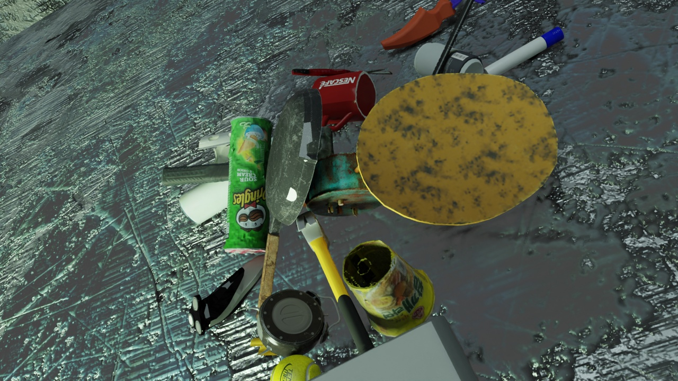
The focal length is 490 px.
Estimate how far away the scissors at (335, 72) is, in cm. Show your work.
Edges: (291, 72), (392, 72)
Actual size across the view ≈ 20.0 cm
Size in the image = 392 - 291 = 101 px
Distance from the camera = focal length × actual size / size in the image = 490 × 20.0 / 101 = 97.0 cm
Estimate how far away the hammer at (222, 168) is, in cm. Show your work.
Edges: (161, 183), (332, 140)
Actual size across the view ≈ 31.2 cm
Size in the image = √((332 - 161)² + (183 - 140)²) = 176 px
Distance from the camera = focal length × actual size / size in the image = 490 × 31.2 / 176 = 86.9 cm
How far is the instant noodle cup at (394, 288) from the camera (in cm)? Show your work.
Edges: (364, 242), (415, 327)
Actual size across the view ≈ 12.6 cm
Size in the image = √((415 - 364)² + (327 - 242)²) = 99 px
Distance from the camera = focal length × actual size / size in the image = 490 × 12.6 / 99 = 62.4 cm
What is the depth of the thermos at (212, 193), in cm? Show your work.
Edges: (205, 136), (202, 223)
Actual size across the view ≈ 16.4 cm
Size in the image = √((205 - 202)² + (223 - 136)²) = 87 px
Distance from the camera = focal length × actual size / size in the image = 490 × 16.4 / 87 = 92.4 cm
